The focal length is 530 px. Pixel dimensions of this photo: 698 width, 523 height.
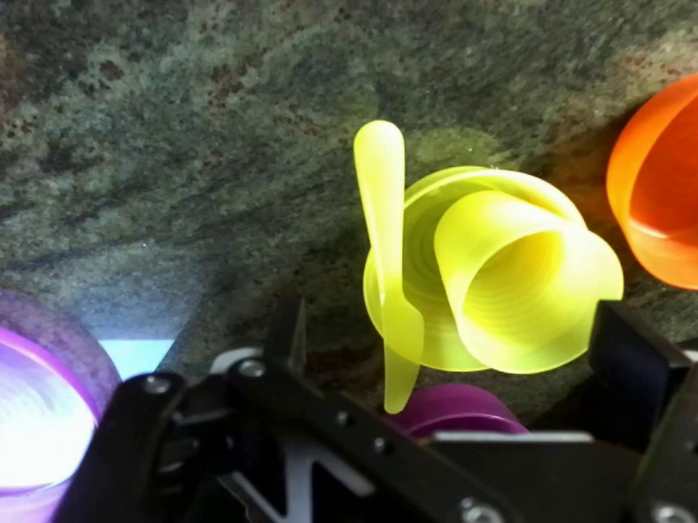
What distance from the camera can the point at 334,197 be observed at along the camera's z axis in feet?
1.005

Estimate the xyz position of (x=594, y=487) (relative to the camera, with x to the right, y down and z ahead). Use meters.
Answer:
(0.039, 0.036, 0.084)

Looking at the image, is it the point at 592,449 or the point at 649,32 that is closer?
the point at 592,449

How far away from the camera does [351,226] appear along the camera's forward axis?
31.5 cm

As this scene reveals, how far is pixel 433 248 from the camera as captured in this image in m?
0.301

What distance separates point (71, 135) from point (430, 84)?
191 millimetres

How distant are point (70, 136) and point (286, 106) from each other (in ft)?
0.378

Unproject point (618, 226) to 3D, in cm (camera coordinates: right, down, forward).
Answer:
(16.3, -2.1, 32.4)

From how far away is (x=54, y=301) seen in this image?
32.6cm

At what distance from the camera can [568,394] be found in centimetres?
38.5

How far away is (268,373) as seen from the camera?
11.5cm

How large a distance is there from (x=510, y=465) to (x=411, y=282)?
22.1 cm

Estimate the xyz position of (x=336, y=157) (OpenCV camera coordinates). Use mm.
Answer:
(-7, -58, 295)

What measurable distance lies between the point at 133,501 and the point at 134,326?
0.915 feet

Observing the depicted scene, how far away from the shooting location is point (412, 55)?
0.896 ft

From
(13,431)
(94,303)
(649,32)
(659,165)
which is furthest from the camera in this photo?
(13,431)

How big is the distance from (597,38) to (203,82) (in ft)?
0.666

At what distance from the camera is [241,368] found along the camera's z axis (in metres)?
0.114

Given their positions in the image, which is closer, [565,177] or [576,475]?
[576,475]

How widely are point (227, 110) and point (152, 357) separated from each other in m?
0.171

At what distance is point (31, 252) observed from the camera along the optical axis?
31.0cm

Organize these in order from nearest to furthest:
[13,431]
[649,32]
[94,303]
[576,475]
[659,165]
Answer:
[576,475]
[649,32]
[659,165]
[94,303]
[13,431]
